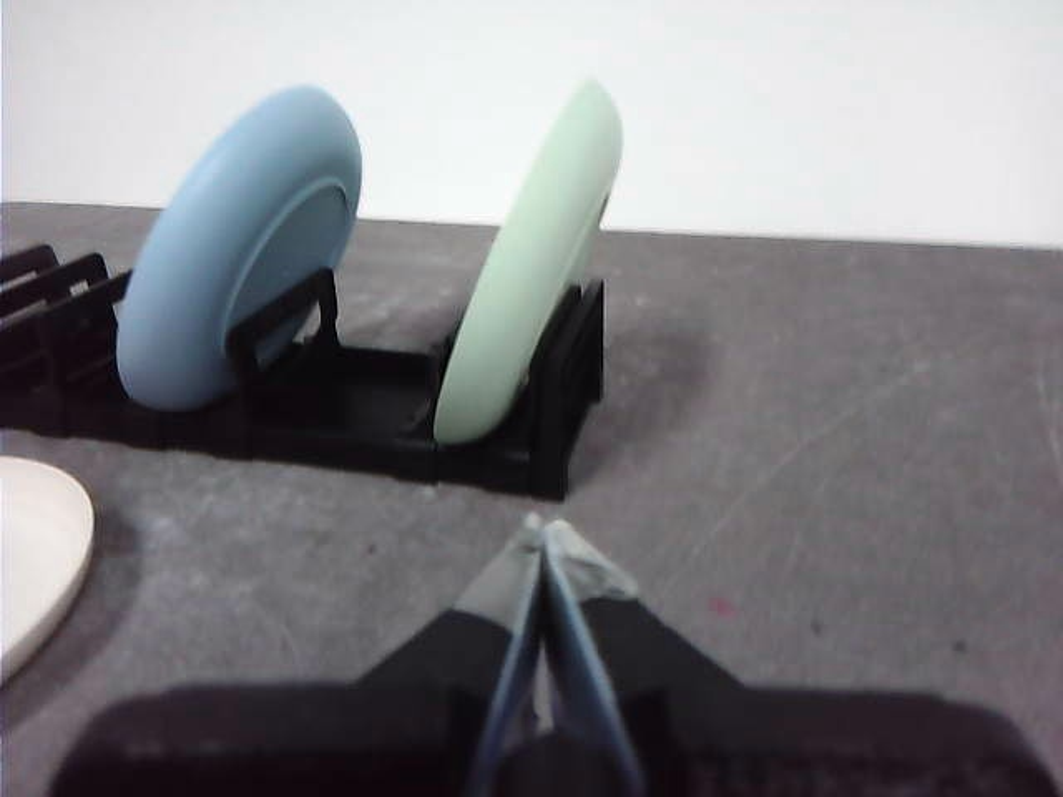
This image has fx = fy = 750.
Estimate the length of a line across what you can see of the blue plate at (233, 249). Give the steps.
Real size ≈ 18.2 cm
Opposite edges: (123, 384), (347, 117)
Size in the image = √((347 - 123)² + (384 - 117)²) = 349 px
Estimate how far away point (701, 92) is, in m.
0.714
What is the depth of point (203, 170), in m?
0.326
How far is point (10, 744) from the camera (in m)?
0.264
